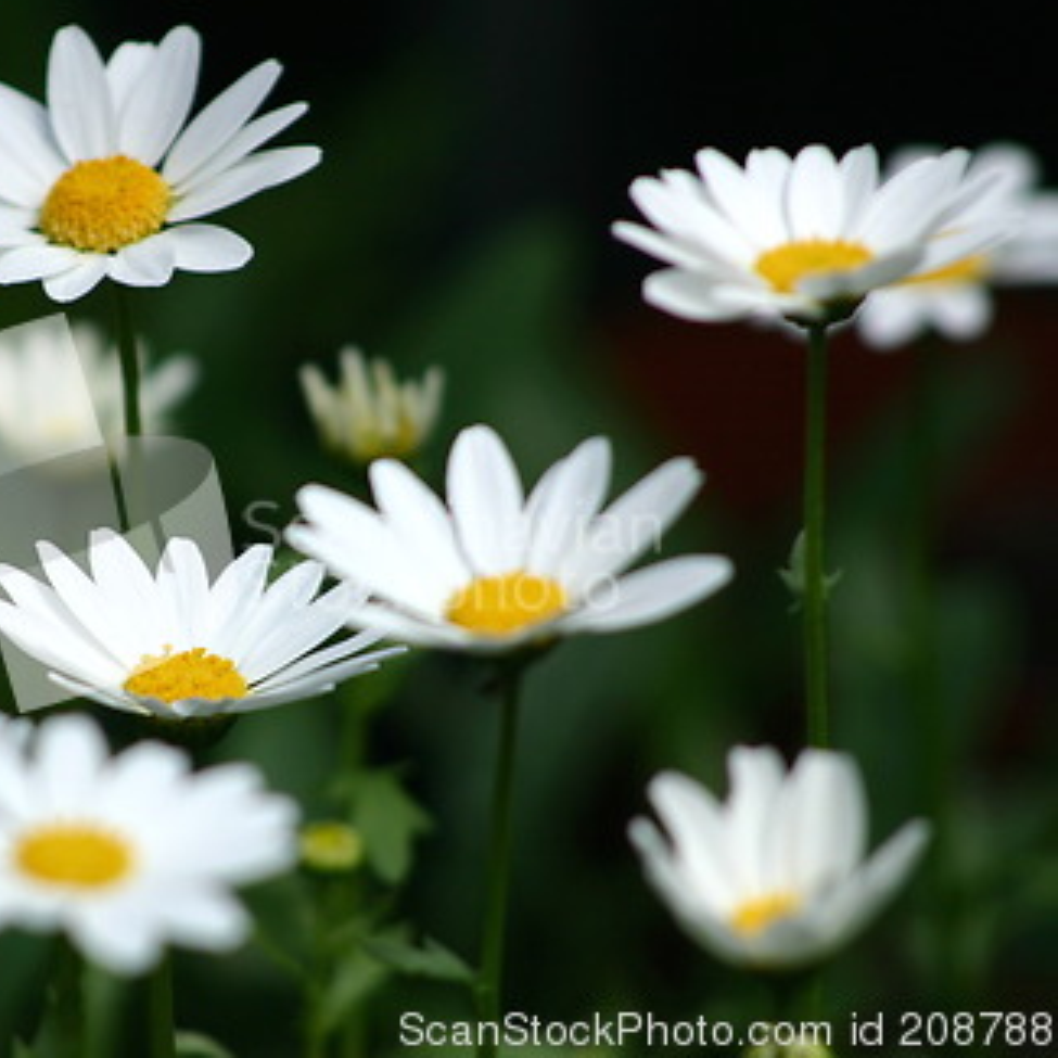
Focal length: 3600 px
<question>Grasp planning: width of the daisy bud at [372, 408], in centimeters?</question>
<answer>About 1.8 centimeters, judging by the image.</answer>
<question>Could you work out the distance between the white daisy flower at [96, 170] and the green stem at [926, 646], in centimeters?</question>
<answer>Somewhere around 17.9 centimeters.</answer>
<question>How far is the white petal at [652, 594] from me, looking through this camera, in centimeters?</question>
<answer>Roughly 35.3 centimeters.</answer>
<question>Longest visible extent of the white petal at [652, 594], in centimeters?</question>
<answer>It's about 1.7 centimeters long.</answer>
<question>Give me a length estimate for the yellow disc floret at [105, 206]. [centimeters]</question>
<answer>close to 1.5 centimeters</answer>
